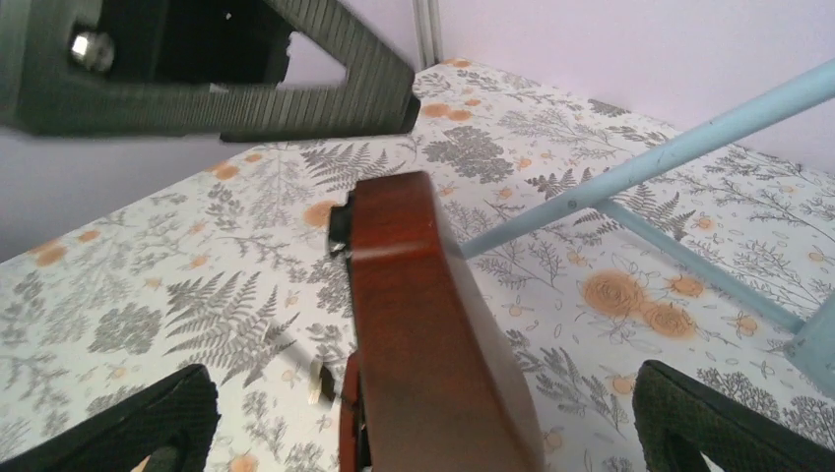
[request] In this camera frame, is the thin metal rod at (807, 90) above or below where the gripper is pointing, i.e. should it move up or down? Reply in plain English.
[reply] Should be up.
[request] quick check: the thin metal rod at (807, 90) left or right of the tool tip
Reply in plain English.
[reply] Easy: right.
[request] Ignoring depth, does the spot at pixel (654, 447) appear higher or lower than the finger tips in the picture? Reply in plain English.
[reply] In the picture, the spot at pixel (654, 447) appears lower than the finger tips.
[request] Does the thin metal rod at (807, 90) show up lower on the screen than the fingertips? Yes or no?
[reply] No.
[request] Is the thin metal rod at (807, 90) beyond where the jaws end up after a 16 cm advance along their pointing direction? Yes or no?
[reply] No.
